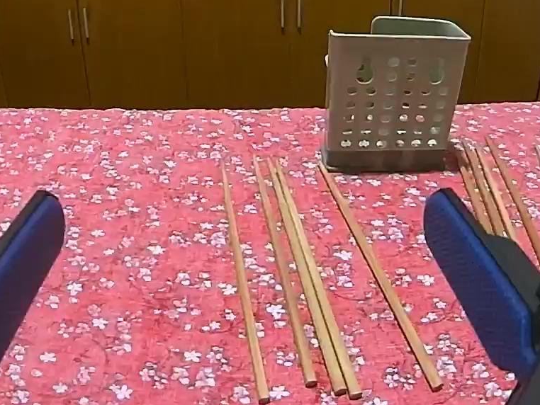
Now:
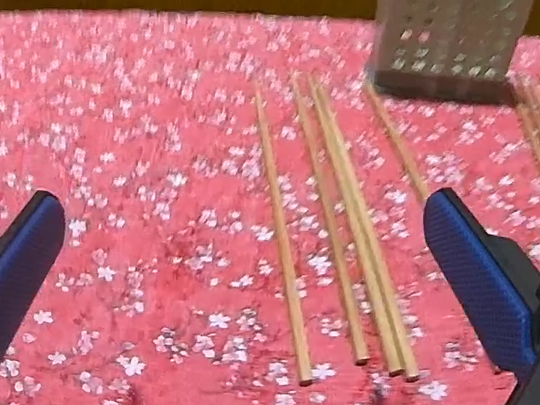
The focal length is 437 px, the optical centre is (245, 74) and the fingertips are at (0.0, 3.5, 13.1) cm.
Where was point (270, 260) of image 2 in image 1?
[234, 309]
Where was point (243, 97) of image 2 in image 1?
[212, 181]
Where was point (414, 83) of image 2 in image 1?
[362, 159]
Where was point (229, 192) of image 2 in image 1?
[200, 258]
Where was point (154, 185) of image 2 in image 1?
[138, 254]
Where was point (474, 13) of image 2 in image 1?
[410, 93]
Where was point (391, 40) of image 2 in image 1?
[337, 123]
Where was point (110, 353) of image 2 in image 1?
[104, 383]
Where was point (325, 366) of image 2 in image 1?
[281, 388]
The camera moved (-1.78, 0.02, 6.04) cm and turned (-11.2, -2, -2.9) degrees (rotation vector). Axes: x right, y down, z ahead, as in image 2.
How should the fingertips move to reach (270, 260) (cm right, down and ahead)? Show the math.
Match in image 1: (234, 309)
Lens distortion: too large to triangulate
Depth by eye ≈ 22.3 cm
Right of the camera ≈ 1.4 cm
Down from the camera ≈ 10.1 cm
Offset = (right, down, depth) - fingertips = (1.4, 10.1, 22.3) - (0.0, 3.5, 13.1) = (1.4, 6.6, 9.2) cm
Would the fingertips close on that exact spot? no
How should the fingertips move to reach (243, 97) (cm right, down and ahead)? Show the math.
Match in image 1: (212, 181)
Lens distortion: small
Corrected for the turn = (212, 181) rotated by (11.2, 2, 2.9) degrees = (225, 92)
Parallax in x = 225 - 243 = -18 px
Pixels from centre = 225 - 245 = -20 px
Depth = (focal length × move right - pixels from centre × move ahead) / parallax = (437 × (-1.78) - (-20) × 6.04) / (-18) = (-777.86 - (-120.8)) / (-18) = -657.06 / (-18) = 36.5 cm
Right of the camera = (x - centre x) × depth / focal length = (243 - 245) × 36.5 / 437 = -0.2 cm
Down from the camera = (y - centre y) × depth / focal length = (97 - 74) × 36.5 / 437 = 1.9 cm
Offset = (right, down, depth) - fingertips = (-0.2, 1.9, 36.5) - (0.0, 3.5, 13.1) = (-0.2, -1.6, 23.4) cm
Would the fingertips close on that exact spot? no
